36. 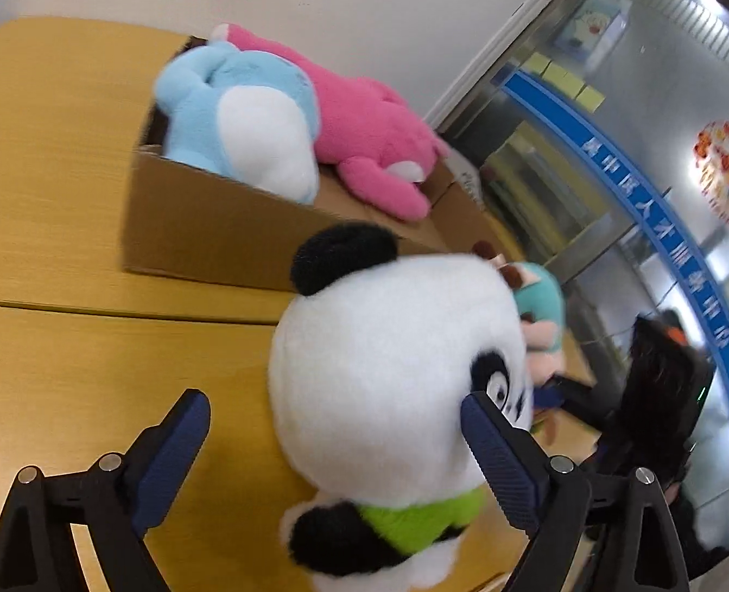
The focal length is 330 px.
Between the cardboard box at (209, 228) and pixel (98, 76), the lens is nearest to the cardboard box at (209, 228).
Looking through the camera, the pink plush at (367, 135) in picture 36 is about 405 mm away.
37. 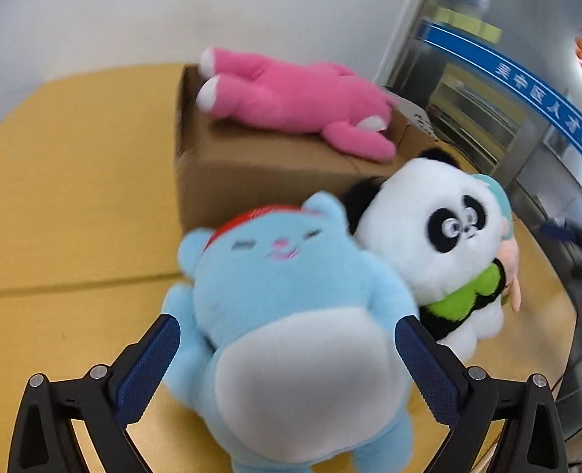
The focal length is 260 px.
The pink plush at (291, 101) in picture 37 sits 382 mm from the camera.
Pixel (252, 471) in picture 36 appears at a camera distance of 169 mm.
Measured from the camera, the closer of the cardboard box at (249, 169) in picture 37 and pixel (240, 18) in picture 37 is the cardboard box at (249, 169) in picture 37.
